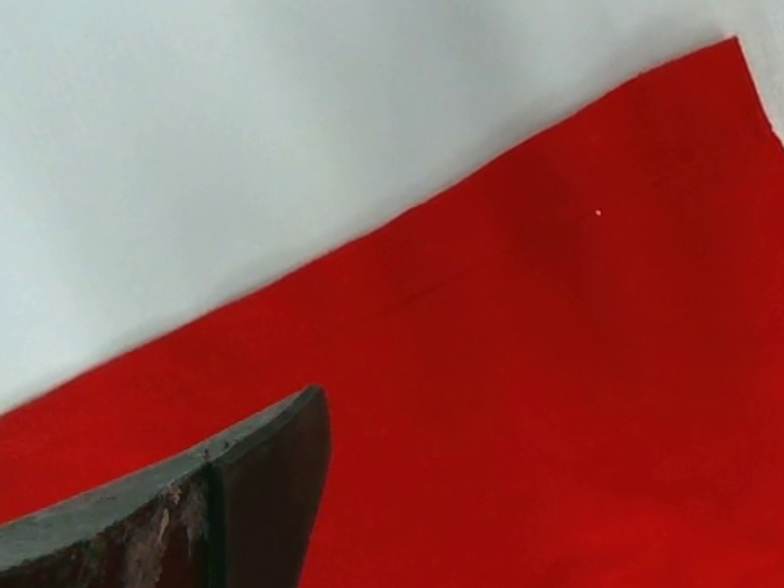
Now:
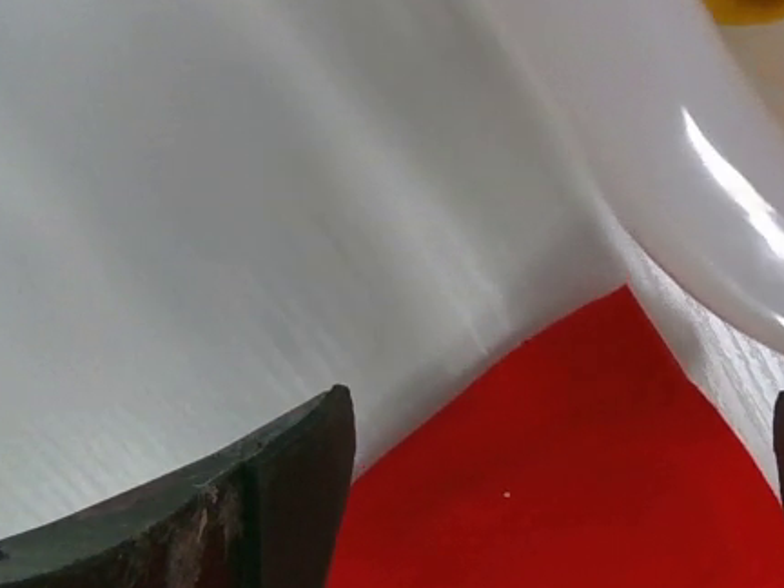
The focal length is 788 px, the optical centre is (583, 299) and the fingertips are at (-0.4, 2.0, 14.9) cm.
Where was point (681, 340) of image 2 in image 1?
[773, 99]
